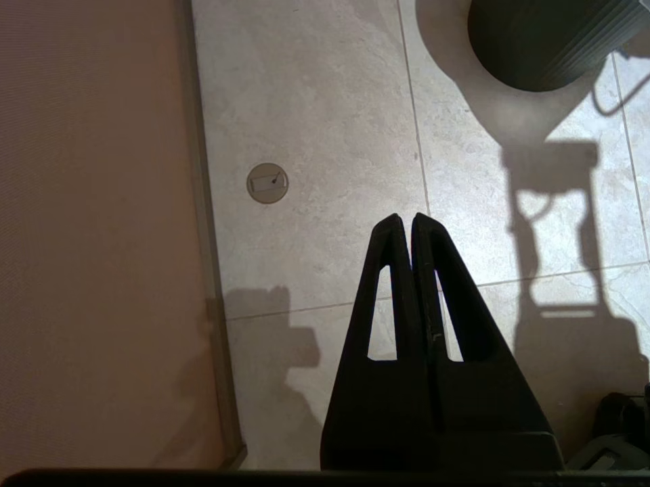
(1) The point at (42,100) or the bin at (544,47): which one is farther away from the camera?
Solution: The bin at (544,47).
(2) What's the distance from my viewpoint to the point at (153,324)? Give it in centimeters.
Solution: 44.2 centimeters.
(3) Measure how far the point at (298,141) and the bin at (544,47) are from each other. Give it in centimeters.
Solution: 33.9 centimeters.
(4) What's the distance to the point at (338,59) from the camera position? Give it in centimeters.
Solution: 65.0 centimeters.
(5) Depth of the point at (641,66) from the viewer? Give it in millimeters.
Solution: 617 millimeters.
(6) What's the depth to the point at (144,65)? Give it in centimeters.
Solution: 49.1 centimeters.
